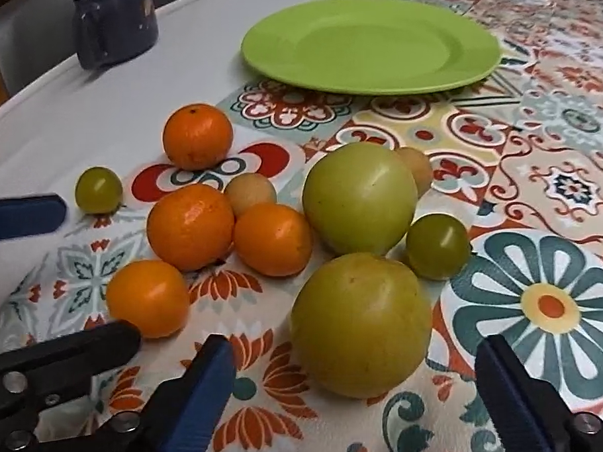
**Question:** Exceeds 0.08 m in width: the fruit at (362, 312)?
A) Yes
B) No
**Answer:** B)

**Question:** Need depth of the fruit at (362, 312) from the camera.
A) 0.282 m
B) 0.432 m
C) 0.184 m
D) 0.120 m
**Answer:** D)

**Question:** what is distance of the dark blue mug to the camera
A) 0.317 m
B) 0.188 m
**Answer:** A)

